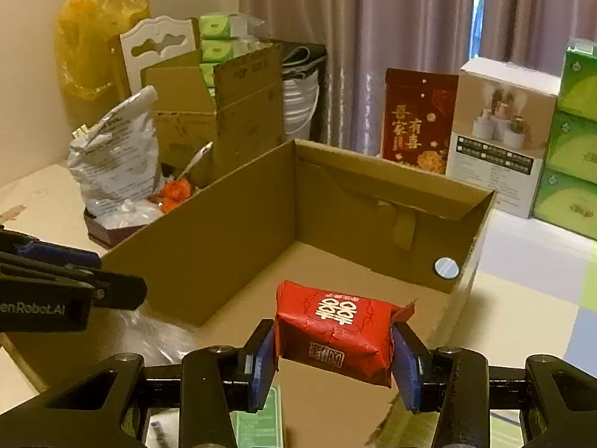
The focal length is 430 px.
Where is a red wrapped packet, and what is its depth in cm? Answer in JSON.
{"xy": [335, 331], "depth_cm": 12.9}
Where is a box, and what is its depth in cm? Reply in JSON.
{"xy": [220, 251], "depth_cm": 37.1}
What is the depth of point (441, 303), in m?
0.402
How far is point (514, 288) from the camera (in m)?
0.427
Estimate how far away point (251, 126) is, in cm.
121.3
